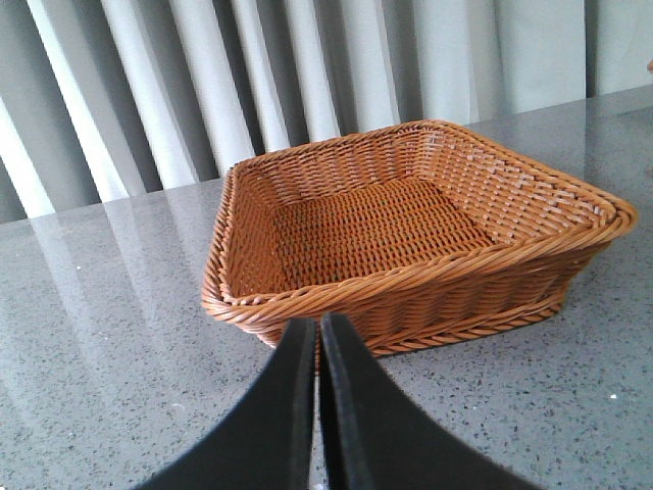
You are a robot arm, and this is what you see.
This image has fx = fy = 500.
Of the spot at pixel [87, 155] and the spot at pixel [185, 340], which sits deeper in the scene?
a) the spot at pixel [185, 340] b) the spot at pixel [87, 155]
b
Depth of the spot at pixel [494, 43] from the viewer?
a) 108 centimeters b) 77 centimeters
b
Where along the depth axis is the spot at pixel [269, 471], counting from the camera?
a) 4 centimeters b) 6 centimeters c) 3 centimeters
b
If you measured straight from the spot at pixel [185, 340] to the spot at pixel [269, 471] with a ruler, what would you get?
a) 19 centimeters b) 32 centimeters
b
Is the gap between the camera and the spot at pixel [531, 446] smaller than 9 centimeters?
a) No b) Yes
a
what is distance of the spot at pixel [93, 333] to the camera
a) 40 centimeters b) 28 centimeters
a
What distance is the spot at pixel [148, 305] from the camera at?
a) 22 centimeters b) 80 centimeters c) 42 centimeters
c
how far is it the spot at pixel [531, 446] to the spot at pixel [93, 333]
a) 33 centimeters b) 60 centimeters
a
